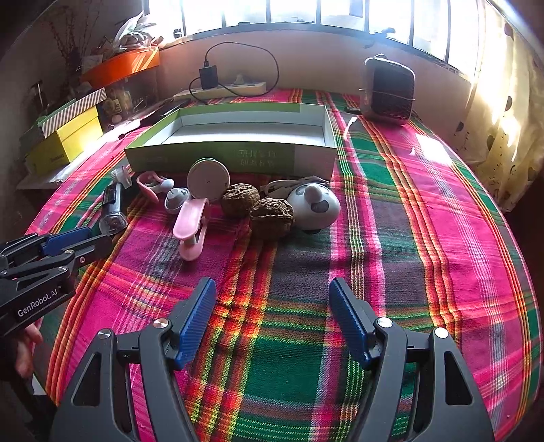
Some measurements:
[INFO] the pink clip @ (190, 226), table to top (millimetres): 24
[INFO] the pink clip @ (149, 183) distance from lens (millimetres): 184
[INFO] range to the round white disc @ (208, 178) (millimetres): 155
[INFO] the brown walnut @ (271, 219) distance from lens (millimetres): 133
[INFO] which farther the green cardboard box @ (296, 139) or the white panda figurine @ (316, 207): green cardboard box
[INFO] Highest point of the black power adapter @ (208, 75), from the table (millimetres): 85
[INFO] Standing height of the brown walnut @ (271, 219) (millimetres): 27
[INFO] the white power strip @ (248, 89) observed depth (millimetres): 438
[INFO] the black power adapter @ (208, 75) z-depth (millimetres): 434
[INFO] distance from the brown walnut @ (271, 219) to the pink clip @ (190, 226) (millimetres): 52
